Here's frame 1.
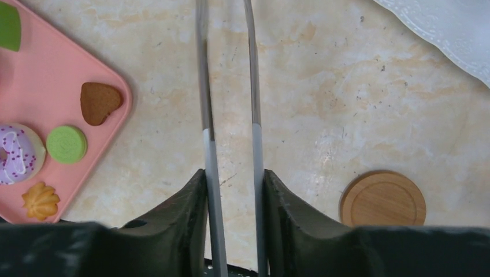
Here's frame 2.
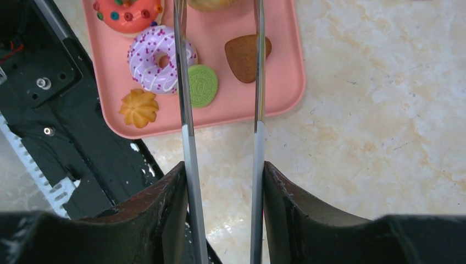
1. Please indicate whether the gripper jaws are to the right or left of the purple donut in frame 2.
right
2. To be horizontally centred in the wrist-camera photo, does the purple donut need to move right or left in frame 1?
right
